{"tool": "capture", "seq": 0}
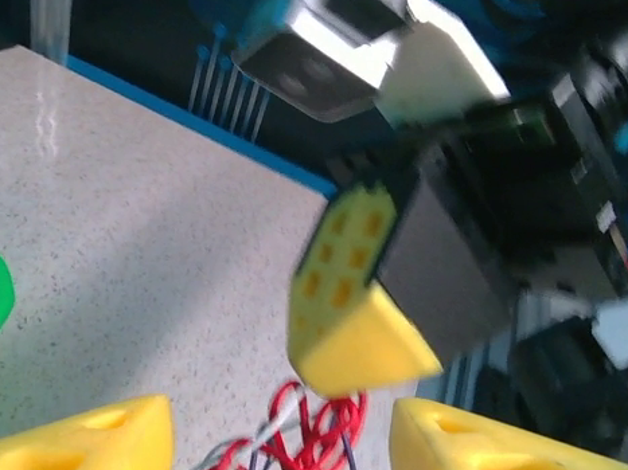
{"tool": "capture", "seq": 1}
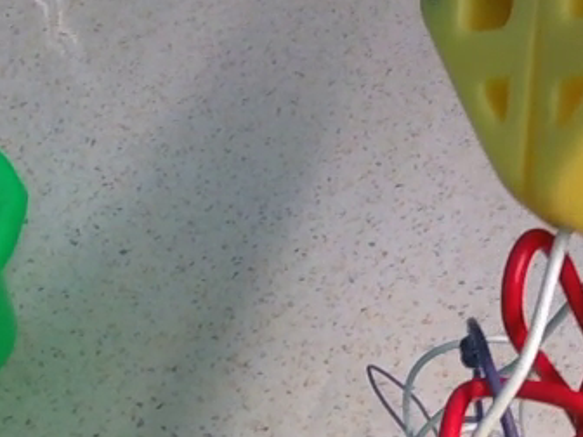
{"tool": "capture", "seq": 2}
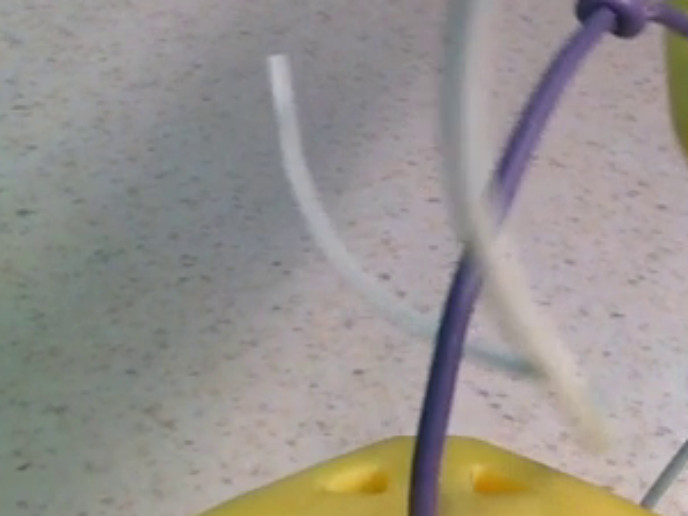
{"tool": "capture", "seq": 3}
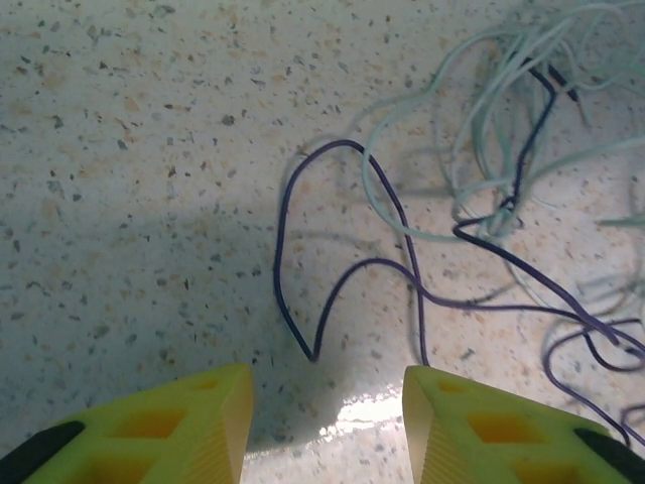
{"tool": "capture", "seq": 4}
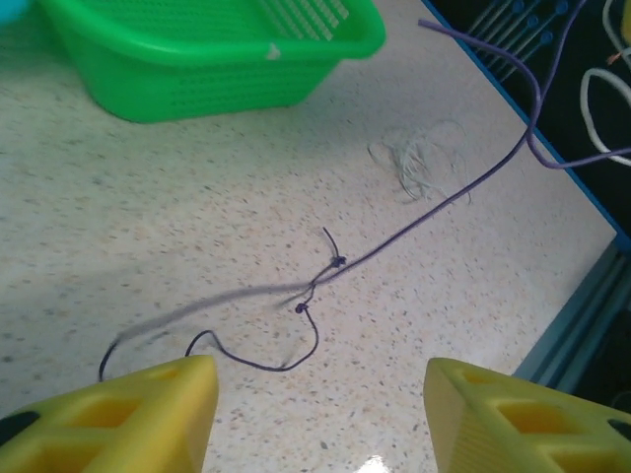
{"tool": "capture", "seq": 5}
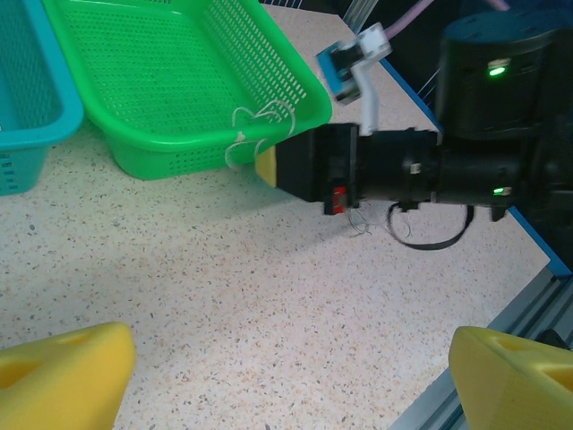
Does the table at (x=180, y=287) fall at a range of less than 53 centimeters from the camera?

yes

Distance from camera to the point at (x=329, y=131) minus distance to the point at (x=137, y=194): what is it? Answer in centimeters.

-8.0

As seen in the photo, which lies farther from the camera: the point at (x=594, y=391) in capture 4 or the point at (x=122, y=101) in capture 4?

point at (x=594, y=391) in capture 4

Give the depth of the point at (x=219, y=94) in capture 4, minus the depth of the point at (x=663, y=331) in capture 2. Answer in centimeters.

-9.3

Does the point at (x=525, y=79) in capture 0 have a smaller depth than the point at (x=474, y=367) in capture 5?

no

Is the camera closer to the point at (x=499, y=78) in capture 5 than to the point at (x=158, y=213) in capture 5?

yes

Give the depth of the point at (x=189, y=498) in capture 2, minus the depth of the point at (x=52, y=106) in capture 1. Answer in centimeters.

-19.5

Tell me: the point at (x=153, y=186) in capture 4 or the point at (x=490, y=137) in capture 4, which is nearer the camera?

point at (x=153, y=186) in capture 4

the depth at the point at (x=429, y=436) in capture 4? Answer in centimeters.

26.6

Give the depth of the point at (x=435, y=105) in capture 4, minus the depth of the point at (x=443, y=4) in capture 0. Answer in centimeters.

-8.7

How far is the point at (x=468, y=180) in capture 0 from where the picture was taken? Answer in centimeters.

16.7

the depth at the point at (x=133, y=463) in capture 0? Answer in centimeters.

6.8

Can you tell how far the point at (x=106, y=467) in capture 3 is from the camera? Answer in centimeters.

5.9

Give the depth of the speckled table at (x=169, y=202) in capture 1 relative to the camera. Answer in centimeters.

42.8

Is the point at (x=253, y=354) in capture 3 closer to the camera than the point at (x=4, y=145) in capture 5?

yes

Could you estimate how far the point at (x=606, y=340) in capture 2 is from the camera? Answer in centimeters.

36.5

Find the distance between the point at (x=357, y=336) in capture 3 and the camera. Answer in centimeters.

12.5

